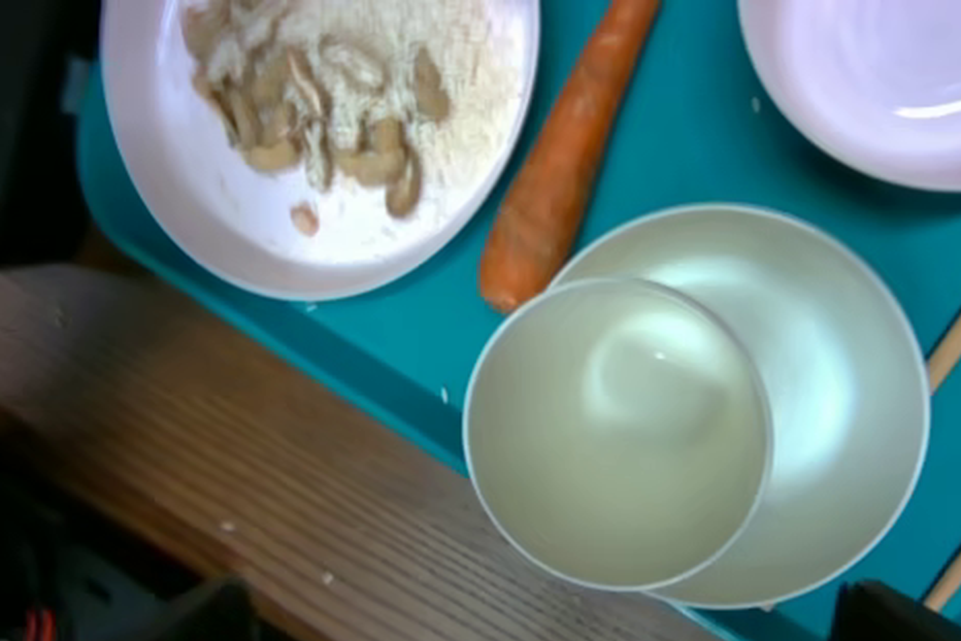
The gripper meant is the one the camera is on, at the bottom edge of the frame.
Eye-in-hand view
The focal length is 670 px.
Does the white bowl at (617, 419) lie left or right of the jaws? Right
How far sideways, vertically and forward or back is the teal tray at (704, 145) from the tool tip? Report lengths in cm. Right 5.4 cm, up 4.5 cm and forward 17.2 cm
Along the approach axis only, how far from the fingertips to the white bowl at (617, 419)? Report lengths in cm. 9.3 cm
